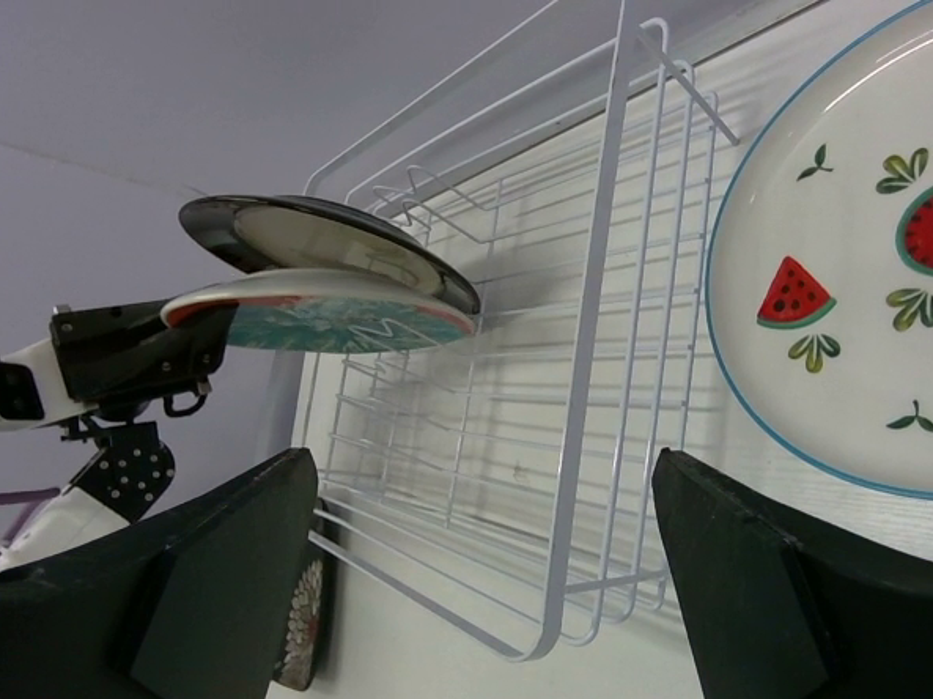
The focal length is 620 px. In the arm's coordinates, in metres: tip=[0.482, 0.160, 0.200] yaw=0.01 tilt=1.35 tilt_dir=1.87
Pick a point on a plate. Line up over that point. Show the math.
Plate: pixel (848, 276)
Spot straight below the gripper: (846, 519)
Offset right in the picture ~ 0.023 m
Offset up in the picture ~ 0.104 m
Picture right, in the arm's axes = (cos(yaw), sin(yaw)) = (cos(0.01), sin(0.01)) = (1.000, 0.010)
Picture up, in the arm's axes = (-sin(yaw), cos(yaw)) = (-0.010, 1.000)
Move = offset right * picture right + offset up * picture up = 0.023 * (1.000, 0.010) + 0.104 * (-0.010, 1.000) = (0.022, 0.104) m
Target = tip + move = (0.482, 0.160) + (0.022, 0.104) = (0.504, 0.264) m
Distance to move = sqrt(0.022**2 + 0.104**2) = 0.106 m
Lined up to begin with (within 0.02 m)? 0.106 >= 0.02, so no
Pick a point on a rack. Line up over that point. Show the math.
Rack: pixel (488, 460)
Spot straight below the gripper: (846, 519)
Offset right in the picture ~ -0.247 m
Offset up in the picture ~ 0.069 m
Picture right, in the arm's axes = (cos(yaw), sin(yaw)) = (cos(0.01), sin(0.01)) = (1.000, 0.010)
Picture up, in the arm's axes = (-sin(yaw), cos(yaw)) = (-0.010, 1.000)
Move = offset right * picture right + offset up * picture up = -0.247 * (1.000, 0.010) + 0.069 * (-0.010, 1.000) = (-0.248, 0.067) m
Target = tip + move = (0.482, 0.160) + (-0.248, 0.067) = (0.234, 0.227) m
Distance to move = sqrt((-0.248)**2 + 0.067**2) = 0.257 m
Lined up to begin with (within 0.02 m)? 0.257 >= 0.02, so no
